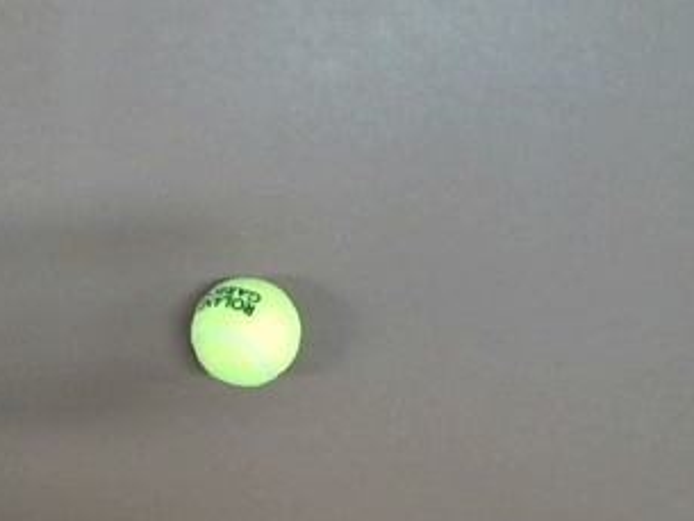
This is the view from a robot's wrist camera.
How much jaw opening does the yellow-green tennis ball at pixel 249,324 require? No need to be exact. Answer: ~67 millimetres
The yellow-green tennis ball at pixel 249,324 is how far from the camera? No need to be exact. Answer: ~525 millimetres
